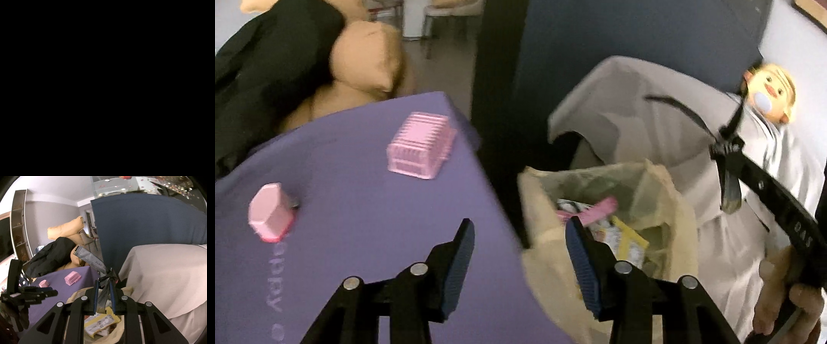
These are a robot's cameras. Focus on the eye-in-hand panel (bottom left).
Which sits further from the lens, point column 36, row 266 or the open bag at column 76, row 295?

My answer is point column 36, row 266.

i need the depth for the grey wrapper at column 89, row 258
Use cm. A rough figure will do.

Maybe 11 cm.

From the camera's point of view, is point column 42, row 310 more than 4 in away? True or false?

true

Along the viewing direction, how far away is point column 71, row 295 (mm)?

Depth: 299 mm.

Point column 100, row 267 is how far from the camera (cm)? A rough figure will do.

Somewhere near 12 cm.

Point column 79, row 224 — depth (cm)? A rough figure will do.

Point column 79, row 224 sits about 103 cm away.

